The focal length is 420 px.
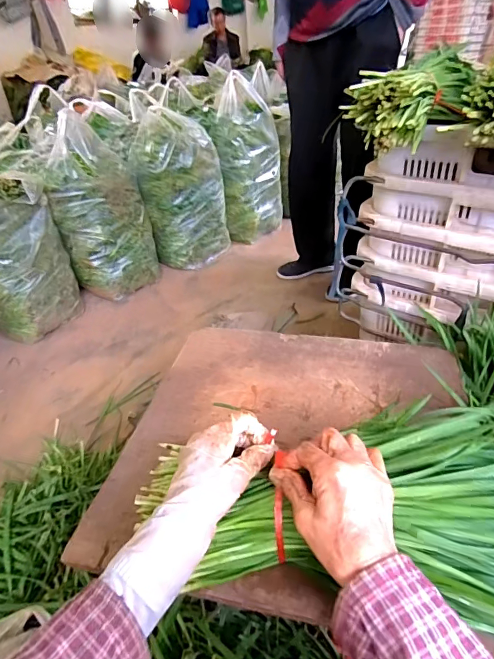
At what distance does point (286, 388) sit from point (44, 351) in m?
0.979

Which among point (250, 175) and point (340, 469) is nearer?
point (340, 469)

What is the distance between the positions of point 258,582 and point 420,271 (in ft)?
1.927

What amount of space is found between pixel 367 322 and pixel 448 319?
0.593 ft

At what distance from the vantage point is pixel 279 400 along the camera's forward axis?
1.925ft

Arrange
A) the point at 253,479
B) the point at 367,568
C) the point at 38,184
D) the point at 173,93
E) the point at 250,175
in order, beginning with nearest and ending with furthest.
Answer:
the point at 367,568 → the point at 253,479 → the point at 38,184 → the point at 250,175 → the point at 173,93

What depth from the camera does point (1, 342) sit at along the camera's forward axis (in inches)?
52.10

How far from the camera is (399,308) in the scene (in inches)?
31.80

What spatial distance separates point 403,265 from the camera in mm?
773

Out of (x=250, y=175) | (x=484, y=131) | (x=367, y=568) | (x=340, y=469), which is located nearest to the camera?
(x=367, y=568)

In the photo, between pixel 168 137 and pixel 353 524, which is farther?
pixel 168 137

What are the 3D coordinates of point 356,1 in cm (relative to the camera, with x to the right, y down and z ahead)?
(26.2, -78.2, 99.3)

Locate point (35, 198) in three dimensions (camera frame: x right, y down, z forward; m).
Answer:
(-0.597, -0.370, 1.176)

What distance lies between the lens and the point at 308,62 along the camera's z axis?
114.2 cm

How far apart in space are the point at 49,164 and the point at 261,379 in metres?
1.045

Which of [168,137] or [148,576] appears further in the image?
[168,137]

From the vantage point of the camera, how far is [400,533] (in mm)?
349

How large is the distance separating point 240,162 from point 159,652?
1.557 meters

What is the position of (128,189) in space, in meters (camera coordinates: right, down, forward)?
(-0.414, -0.488, 1.452)

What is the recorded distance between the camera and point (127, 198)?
4.789 feet

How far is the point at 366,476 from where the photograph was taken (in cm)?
33.4

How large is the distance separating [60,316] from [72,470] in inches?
29.64

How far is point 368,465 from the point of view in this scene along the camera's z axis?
34.2 cm
